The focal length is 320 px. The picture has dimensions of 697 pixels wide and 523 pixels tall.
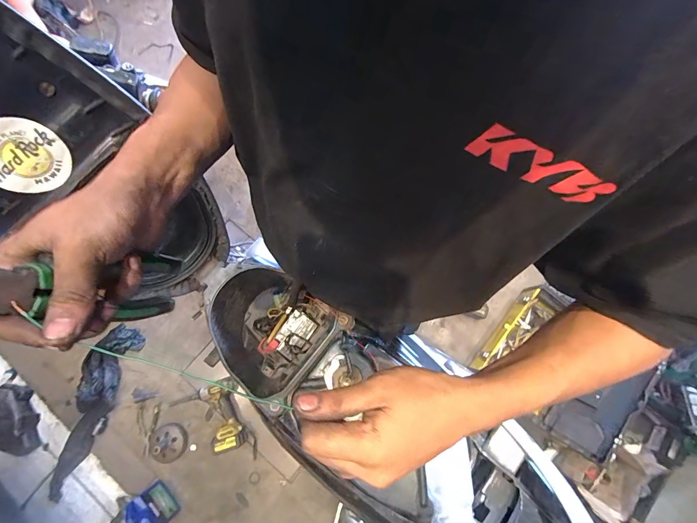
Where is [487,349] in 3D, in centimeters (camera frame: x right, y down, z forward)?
(58.2, 37.0, 135.8)

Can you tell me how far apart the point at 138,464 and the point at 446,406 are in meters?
1.631

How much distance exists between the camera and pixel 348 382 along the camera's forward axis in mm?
600

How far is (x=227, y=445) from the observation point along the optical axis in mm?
1257

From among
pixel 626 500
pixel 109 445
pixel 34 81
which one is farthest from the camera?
pixel 109 445

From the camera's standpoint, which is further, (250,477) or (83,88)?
(250,477)

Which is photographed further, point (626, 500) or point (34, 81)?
point (626, 500)

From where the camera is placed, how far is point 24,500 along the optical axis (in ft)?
4.447

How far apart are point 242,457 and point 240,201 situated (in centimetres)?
110.3

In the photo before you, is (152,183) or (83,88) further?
(83,88)

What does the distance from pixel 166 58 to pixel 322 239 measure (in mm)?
2022

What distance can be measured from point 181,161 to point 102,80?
233mm

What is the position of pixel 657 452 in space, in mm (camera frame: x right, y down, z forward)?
(1199, 740, 1255)

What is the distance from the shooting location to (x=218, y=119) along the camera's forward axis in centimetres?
33.6

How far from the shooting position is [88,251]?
0.646 ft

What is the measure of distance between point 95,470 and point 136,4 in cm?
239.5

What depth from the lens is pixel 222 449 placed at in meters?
1.254

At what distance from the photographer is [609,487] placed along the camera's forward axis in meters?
1.242

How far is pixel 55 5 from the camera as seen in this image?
1.728 meters

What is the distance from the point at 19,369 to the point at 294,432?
1.714 meters

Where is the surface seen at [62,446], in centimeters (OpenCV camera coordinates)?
(-125.0, 80.9, 141.2)

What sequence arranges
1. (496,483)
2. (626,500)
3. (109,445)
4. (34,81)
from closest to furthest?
(34,81) → (496,483) → (626,500) → (109,445)

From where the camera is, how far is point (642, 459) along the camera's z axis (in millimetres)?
1219
